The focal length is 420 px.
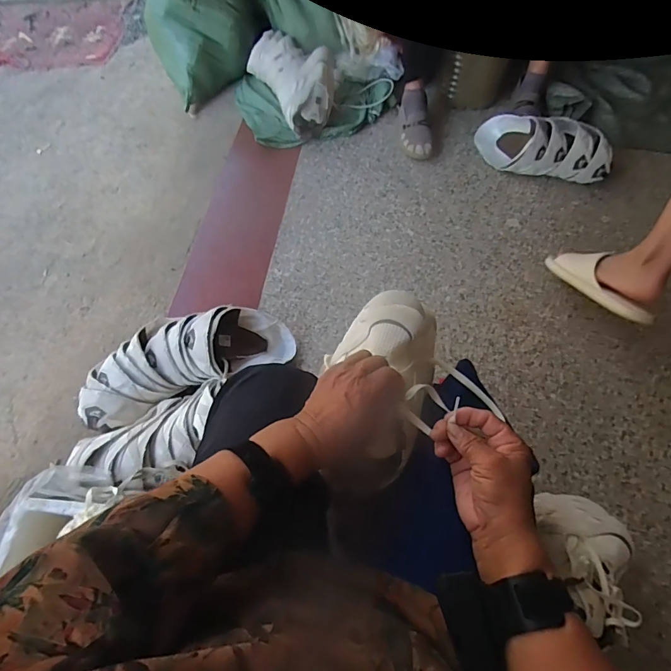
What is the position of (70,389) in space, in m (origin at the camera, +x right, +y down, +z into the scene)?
(-0.624, 0.127, 0.978)

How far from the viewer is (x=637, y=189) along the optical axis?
3.992 ft

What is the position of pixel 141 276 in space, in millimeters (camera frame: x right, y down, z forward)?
(-518, -158, 1111)

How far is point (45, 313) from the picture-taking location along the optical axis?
110.8 cm

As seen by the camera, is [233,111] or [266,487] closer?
[266,487]

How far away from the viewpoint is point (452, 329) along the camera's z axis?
3.265ft

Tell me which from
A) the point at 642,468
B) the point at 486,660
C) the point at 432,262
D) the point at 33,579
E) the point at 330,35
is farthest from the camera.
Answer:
the point at 330,35

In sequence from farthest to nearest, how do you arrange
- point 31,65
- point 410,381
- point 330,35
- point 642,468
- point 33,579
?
point 31,65
point 330,35
point 642,468
point 410,381
point 33,579

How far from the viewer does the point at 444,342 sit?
0.98 meters

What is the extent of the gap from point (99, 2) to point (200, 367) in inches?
88.89

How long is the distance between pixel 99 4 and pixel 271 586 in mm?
2705

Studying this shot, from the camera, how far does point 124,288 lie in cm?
109.9

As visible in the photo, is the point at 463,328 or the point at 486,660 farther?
the point at 463,328

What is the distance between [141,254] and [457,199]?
90.6 centimetres

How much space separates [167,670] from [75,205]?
142.6 cm

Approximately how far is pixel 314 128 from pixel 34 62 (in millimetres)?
1515

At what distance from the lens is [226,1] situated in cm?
131.4

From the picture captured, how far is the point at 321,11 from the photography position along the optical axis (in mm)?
1310

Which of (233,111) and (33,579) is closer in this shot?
(33,579)

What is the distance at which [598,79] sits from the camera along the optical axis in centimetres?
145.1

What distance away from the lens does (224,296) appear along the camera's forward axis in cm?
108.4

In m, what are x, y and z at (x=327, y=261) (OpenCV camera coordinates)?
(-0.021, -0.195, 1.092)

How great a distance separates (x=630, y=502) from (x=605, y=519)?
22.3cm
